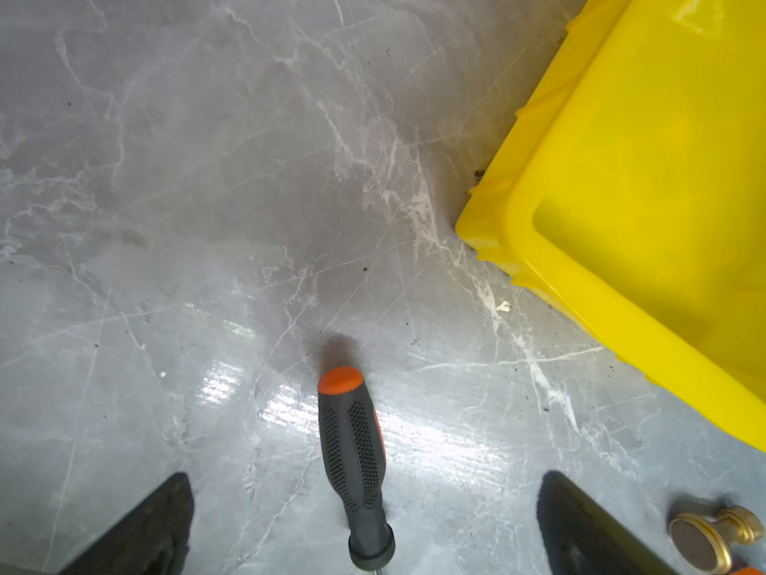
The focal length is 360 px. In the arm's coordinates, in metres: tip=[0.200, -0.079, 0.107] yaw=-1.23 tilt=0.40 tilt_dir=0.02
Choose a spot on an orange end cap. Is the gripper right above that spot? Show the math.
Orange end cap: pixel (344, 378)
Going straight down, the gripper lands at: (348, 394)
Offset right in the picture: about -0.002 m
Offset up in the picture: about 0.005 m
Picture right, in the arm's axes = (cos(yaw), sin(yaw)) = (cos(-1.23), sin(-1.23)) = (0.334, -0.942)
Picture up, in the arm's axes = (-sin(yaw), cos(yaw)) = (0.942, 0.334)
Move = offset right * picture right + offset up * picture up = -0.002 * (0.334, -0.942) + 0.005 * (0.942, 0.334) = (0.004, 0.004) m
Goal = tip + move = (0.200, -0.079) + (0.004, 0.004) = (0.204, -0.075) m
Length of the move = sqrt(0.004^2 + 0.004^2) = 0.006 m
Lined up (within 0.02 m)? 0.006 < 0.02, so yes
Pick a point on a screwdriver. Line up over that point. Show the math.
Screwdriver: pixel (347, 418)
Going straight down, the gripper lands at: (348, 394)
Offset right in the picture: about -0.001 m
Offset up in the picture: about -0.010 m
Picture right, in the arm's axes = (cos(yaw), sin(yaw)) = (cos(-1.23), sin(-1.23)) = (0.334, -0.942)
Picture up, in the arm's axes = (-sin(yaw), cos(yaw)) = (0.942, 0.334)
Move = offset right * picture right + offset up * picture up = -0.001 * (0.334, -0.942) + (-0.010) * (0.942, 0.334) = (-0.010, -0.002) m
Goal = tip + move = (0.200, -0.079) + (-0.010, -0.002) = (0.190, -0.081) m
Length of the move = sqrt((-0.010)^2 + (-0.002)^2) = 0.010 m
Lined up already (within 0.02 m)? 0.010 < 0.02, so yes
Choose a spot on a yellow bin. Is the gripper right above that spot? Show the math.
Yellow bin: pixel (679, 199)
Going straight down, the gripper lands at: (348, 394)
Offset right in the picture: about 0.184 m
Offset up in the picture: about 0.088 m
Picture right, in the arm's axes = (cos(yaw), sin(yaw)) = (cos(-1.23), sin(-1.23)) = (0.334, -0.942)
Picture up, in the arm's axes = (-sin(yaw), cos(yaw)) = (0.942, 0.334)
Move = offset right * picture right + offset up * picture up = 0.184 * (0.334, -0.942) + 0.088 * (0.942, 0.334) = (0.144, -0.144) m
Goal = tip + move = (0.200, -0.079) + (0.144, -0.144) = (0.344, -0.223) m
Length of the move = sqrt(0.144^2 + (-0.144)^2) = 0.204 m
Lined up (within 0.02 m)? 0.204 >= 0.02, so no
